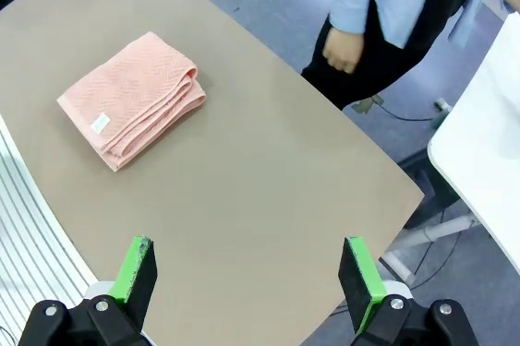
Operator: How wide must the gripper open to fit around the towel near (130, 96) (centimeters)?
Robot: 26 cm
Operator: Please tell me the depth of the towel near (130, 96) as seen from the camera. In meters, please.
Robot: Maybe 0.63 m.
